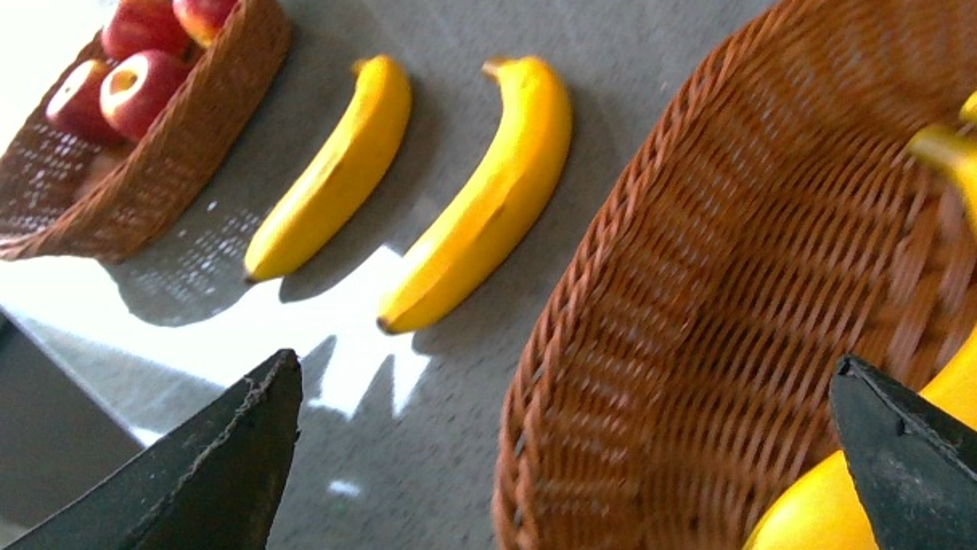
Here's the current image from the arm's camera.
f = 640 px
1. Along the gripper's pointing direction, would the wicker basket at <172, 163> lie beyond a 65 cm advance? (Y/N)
N
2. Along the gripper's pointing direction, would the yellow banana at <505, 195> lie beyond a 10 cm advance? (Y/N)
Y
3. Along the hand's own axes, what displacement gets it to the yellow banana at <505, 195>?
Measured from the fingertips in the tool frame, the yellow banana at <505, 195> lies 1.3 cm left, 7.4 cm down and 20.4 cm forward.
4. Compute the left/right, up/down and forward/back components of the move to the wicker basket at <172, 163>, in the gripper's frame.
It's 25.2 cm left, 11.7 cm down and 33.7 cm forward.
